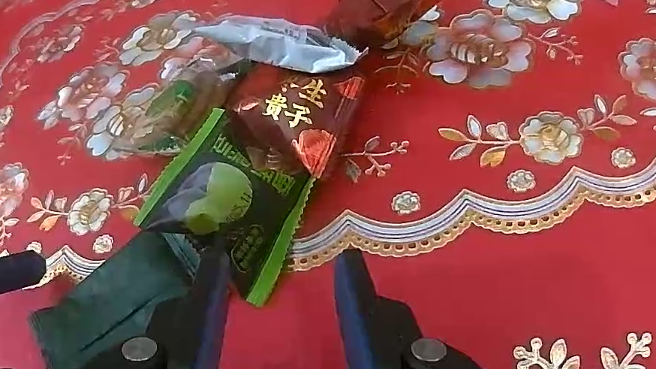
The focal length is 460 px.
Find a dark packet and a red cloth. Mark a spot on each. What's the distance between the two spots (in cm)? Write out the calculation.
Dark packet: at (208, 194), depth ≈ 17.5 cm
Red cloth: at (621, 194), depth ≈ 15.5 cm
Difference across the image ≈ 17.1 cm
Depth difference = 17.5 - 15.5 = 2.0 cm
Total distance = sqrt(difference across the image^2 + depth difference^2) = sqrt(17.1^2 + 2.0^2) = 17.2 cm
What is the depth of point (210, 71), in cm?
21.8
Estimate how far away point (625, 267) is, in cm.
14.0
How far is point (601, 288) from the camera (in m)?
0.139
